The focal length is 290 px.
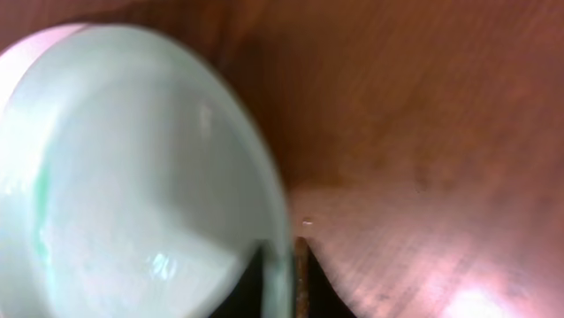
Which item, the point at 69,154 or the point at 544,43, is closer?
the point at 544,43

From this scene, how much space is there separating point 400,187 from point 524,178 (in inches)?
2.04

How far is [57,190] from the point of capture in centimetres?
16.9

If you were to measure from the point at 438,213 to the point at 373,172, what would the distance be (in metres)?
0.04

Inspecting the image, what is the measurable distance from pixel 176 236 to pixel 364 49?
0.14m

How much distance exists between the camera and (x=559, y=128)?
0.12m

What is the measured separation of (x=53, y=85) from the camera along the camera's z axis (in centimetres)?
16.1

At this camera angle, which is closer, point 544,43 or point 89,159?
point 544,43

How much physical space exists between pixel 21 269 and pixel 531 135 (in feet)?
0.94

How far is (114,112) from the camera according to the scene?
15.5 centimetres

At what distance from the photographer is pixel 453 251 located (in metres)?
0.13

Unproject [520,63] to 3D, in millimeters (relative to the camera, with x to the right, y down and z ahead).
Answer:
(102, -41, 122)

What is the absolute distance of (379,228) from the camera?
13.9cm

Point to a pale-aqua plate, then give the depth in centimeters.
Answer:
(132, 176), 15.7 centimeters

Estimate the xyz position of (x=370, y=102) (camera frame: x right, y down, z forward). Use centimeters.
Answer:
(4.2, -2.7, 13.5)

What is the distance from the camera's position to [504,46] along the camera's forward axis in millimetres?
123

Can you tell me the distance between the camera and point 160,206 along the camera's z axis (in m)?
0.15
